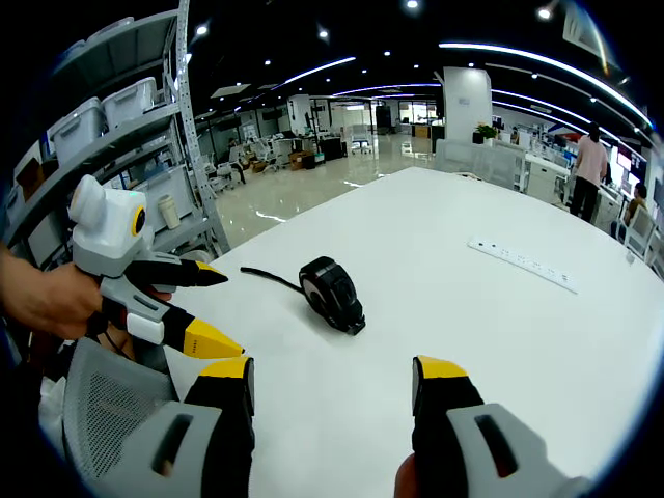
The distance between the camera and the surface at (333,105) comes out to 5.06 meters.
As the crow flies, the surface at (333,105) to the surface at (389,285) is 6.32 meters.
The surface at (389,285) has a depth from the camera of 0.35 meters.
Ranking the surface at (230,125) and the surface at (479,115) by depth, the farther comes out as the surface at (230,125).
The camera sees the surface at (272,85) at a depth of 4.34 meters.
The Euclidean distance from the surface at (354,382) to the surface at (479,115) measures 6.04 meters.
